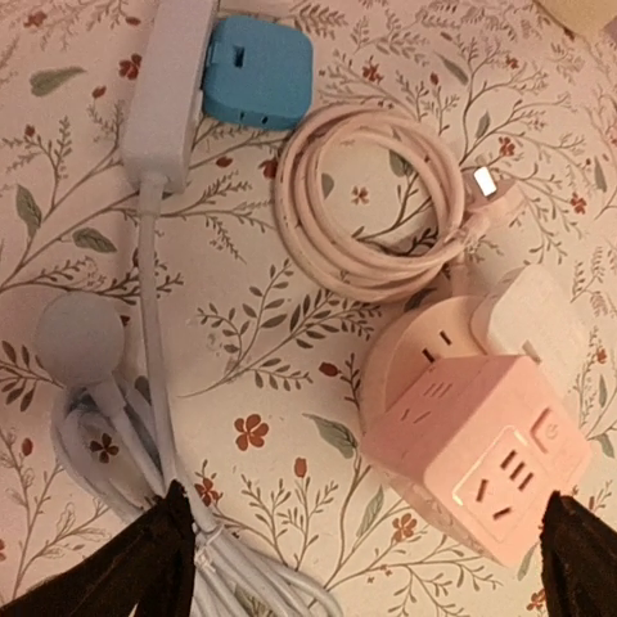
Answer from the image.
- If you use the blue adapter as a reference, is the white plug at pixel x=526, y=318 on the left or the right in the photo?
- Right
- From the blue adapter, which vertical direction in the image leads to the white plug? Say up or down.
- Down
- Advancing 20 cm: do the gripper fingertips pass the blue adapter? Answer yes or no.
- Yes
